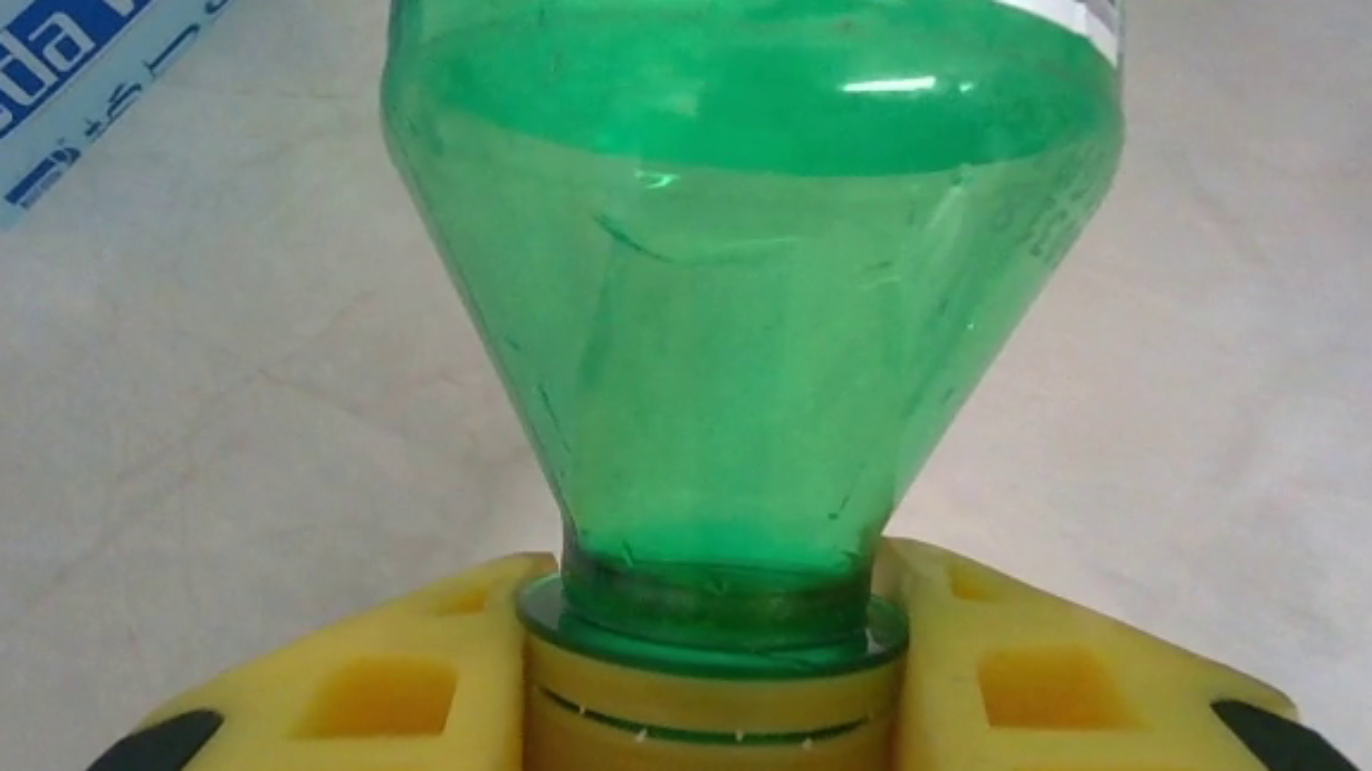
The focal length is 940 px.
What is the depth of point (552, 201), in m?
0.057
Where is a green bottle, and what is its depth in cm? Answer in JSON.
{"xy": [752, 108], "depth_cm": 5.3}
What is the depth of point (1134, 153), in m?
0.217
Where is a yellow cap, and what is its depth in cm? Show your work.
Location: (631, 748)
Opposite edges: (528, 730), (891, 739)
Size in pixels = √((891 − 528)² + (739 − 730)²) = 363 px
Physical size ≈ 2.3 cm
Distance = focal length × physical size ÷ size in pixels = 940 × 2.3 ÷ 363 = 6.0 cm
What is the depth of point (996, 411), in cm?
19.1
